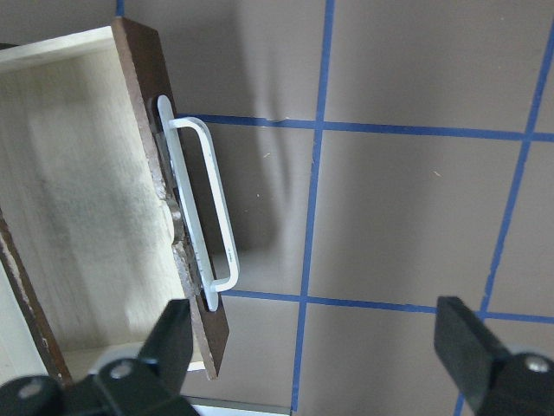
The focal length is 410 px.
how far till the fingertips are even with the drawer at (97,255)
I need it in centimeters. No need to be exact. about 24 cm
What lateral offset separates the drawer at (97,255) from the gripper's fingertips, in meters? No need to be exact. left 0.21 m
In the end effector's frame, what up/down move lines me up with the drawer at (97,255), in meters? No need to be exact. down 0.06 m
